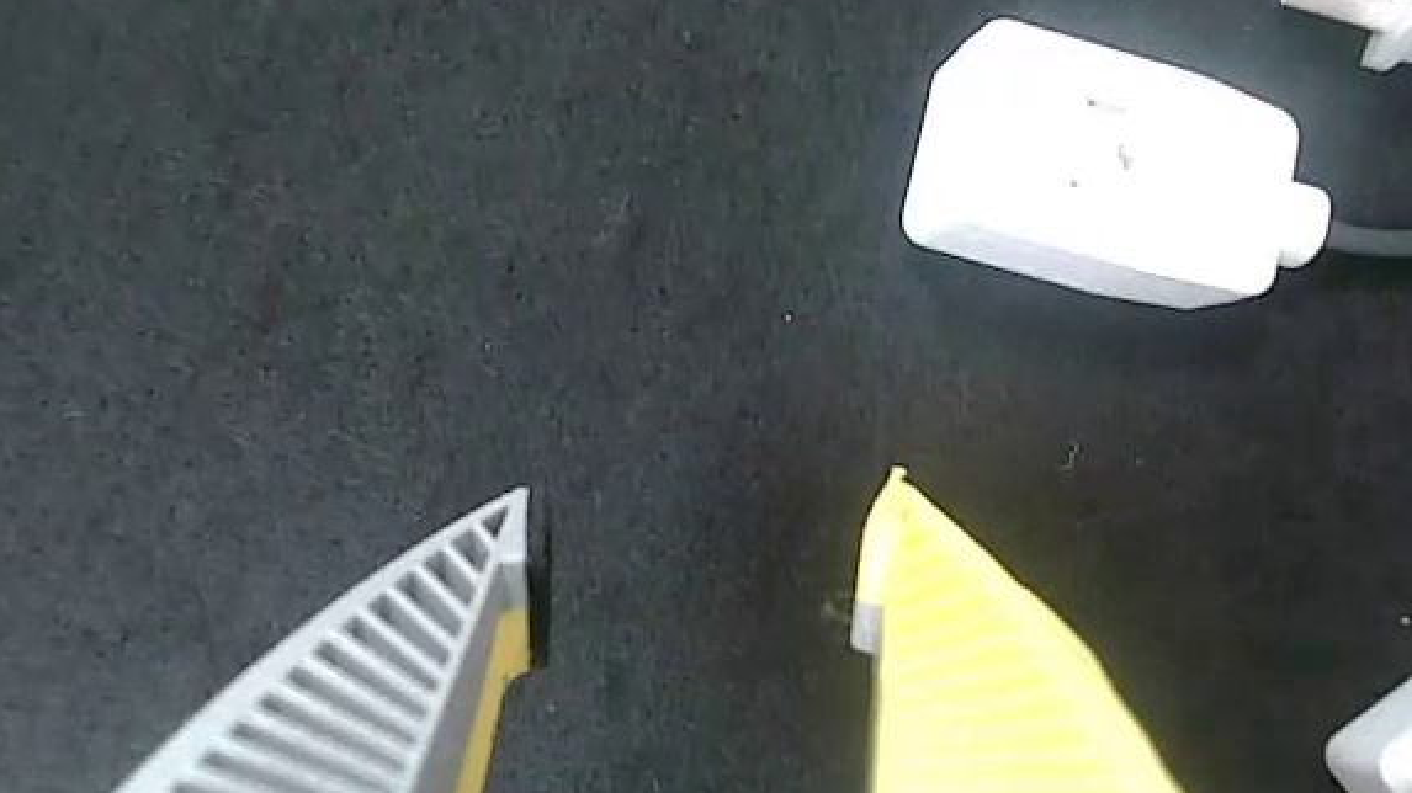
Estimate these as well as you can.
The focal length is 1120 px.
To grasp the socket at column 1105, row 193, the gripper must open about 1.3 inches.
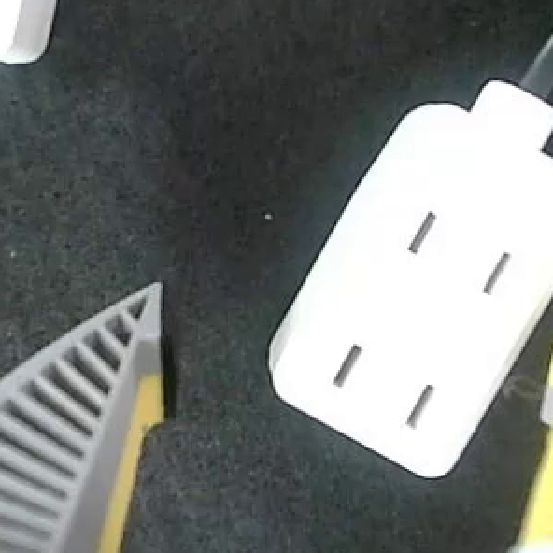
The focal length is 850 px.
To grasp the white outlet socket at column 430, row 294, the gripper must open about 1.2 inches.
